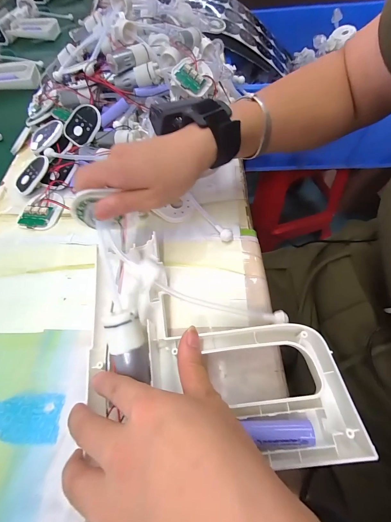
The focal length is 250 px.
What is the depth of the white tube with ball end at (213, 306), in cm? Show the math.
Edges: (155, 287), (288, 319)
Real size ≈ 11.8 cm
Size in the image = sqrt((288 - 155)^2 + (319 - 287)^2) = 137 px
Distance from the camera = focal length * real size / size in the image = 250 * 11.8 / 137 = 21.5 cm
